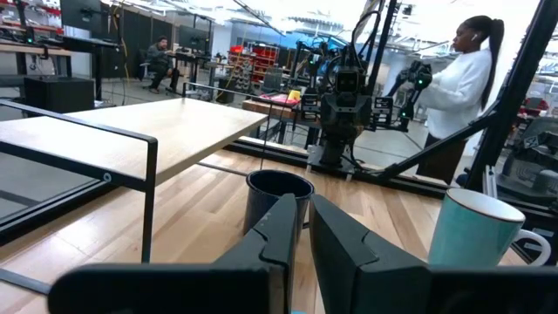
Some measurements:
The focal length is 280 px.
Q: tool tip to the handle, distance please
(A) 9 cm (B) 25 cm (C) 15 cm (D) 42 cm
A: D
